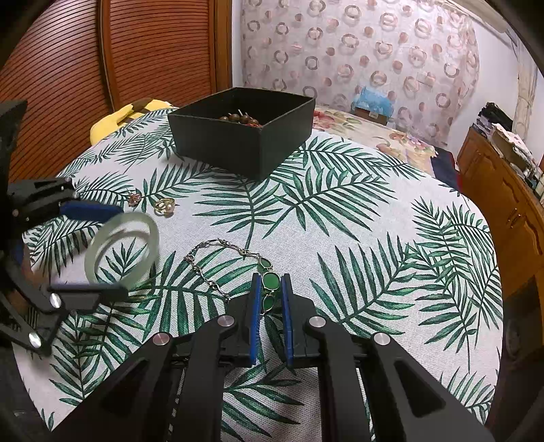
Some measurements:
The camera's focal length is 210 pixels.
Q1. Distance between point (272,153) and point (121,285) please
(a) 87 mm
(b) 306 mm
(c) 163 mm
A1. c

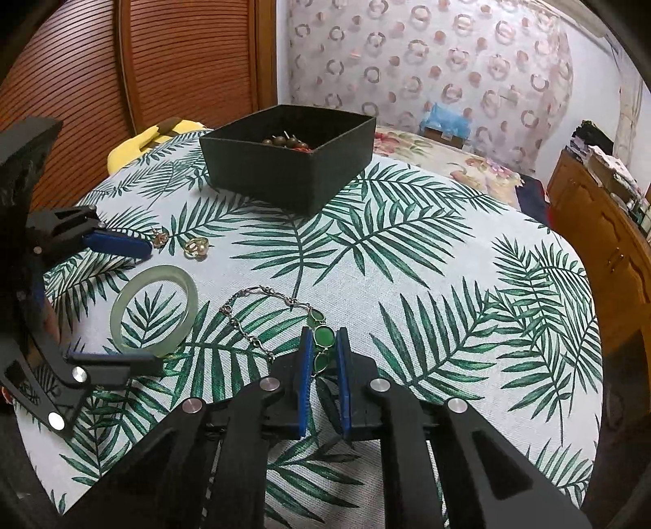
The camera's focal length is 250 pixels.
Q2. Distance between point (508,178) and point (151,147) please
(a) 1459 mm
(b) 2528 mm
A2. a

